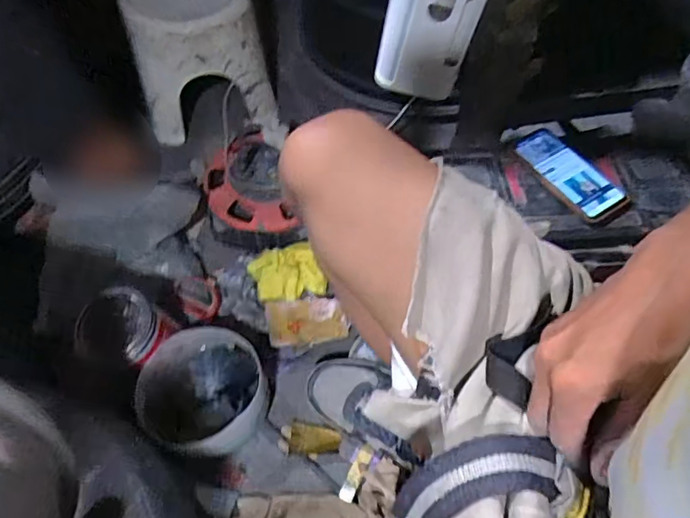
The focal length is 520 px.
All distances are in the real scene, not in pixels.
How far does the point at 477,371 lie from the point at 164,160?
738 mm

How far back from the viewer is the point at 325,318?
2.481 ft

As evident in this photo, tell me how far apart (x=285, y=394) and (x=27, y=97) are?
550 millimetres

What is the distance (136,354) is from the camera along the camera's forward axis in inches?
25.55

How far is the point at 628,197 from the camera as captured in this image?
0.69 meters

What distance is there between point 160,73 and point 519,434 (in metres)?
0.79

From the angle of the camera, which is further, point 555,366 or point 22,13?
point 22,13

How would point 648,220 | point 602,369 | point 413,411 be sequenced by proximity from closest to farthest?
point 602,369 → point 413,411 → point 648,220

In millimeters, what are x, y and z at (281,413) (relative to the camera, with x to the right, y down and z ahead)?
(-90, 218, 730)

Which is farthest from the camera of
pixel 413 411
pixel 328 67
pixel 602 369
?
pixel 328 67

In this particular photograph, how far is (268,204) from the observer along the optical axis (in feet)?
2.63

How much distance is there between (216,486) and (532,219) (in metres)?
0.54

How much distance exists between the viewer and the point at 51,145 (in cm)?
75.2

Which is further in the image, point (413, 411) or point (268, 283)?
point (268, 283)

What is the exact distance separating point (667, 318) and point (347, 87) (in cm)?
87.1

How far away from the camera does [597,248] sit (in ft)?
2.19

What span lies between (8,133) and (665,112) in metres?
0.94

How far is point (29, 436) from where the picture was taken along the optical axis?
42.1 cm

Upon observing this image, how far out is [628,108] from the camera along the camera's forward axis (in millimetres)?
767

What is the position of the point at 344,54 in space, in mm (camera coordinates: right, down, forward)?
(-1, -386, 976)

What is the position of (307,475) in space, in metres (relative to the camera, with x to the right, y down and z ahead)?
(-0.050, 0.286, 0.683)

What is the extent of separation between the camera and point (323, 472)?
0.69 meters

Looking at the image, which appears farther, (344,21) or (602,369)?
(344,21)
